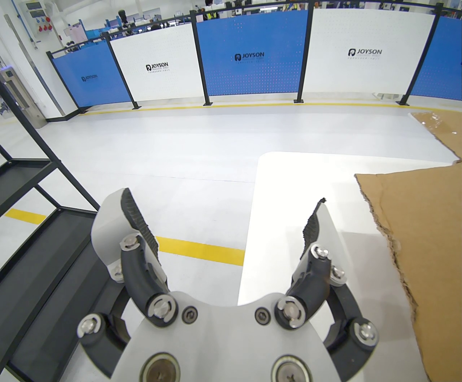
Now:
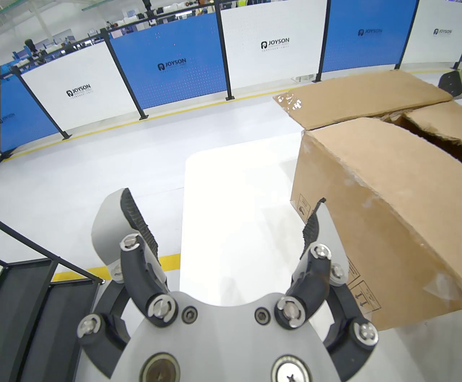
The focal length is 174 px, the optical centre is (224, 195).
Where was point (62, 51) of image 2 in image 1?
[149, 27]
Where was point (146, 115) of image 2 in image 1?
[210, 103]
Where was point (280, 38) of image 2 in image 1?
[371, 49]
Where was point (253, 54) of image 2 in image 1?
[337, 59]
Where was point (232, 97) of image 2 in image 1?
[301, 101]
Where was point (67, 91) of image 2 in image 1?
[146, 65]
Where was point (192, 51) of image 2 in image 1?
[273, 46]
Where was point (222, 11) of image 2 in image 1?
[314, 10]
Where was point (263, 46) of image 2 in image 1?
[351, 53]
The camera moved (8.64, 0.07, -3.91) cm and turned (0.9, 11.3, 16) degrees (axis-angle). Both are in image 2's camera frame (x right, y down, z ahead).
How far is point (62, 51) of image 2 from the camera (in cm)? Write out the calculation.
Match in image 1: (149, 27)
Lens distortion: too large to triangulate
Depth by eye ≈ 201.4 cm
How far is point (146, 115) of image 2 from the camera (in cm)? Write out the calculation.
Match in image 1: (210, 103)
Lens distortion: small
Corrected for the turn = (210, 103) rotated by (-0.9, -11.3, -16) degrees = (149, 114)
Disparity in x = 149 - 146 = 3 px, too small to triangulate
Depth by eye ≈ 267.6 cm
